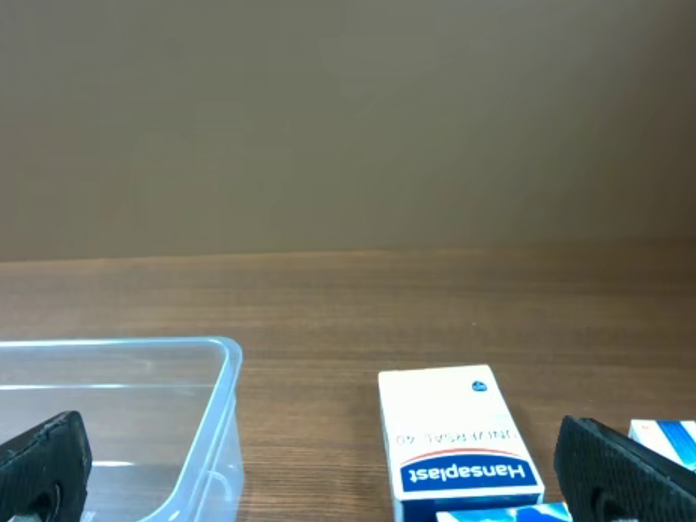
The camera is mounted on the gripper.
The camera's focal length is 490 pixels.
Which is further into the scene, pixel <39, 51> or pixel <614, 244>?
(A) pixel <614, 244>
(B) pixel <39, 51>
(A)
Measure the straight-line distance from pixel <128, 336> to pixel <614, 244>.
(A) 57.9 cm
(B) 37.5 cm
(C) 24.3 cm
(A)
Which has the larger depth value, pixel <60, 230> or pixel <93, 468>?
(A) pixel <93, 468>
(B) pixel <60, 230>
(B)
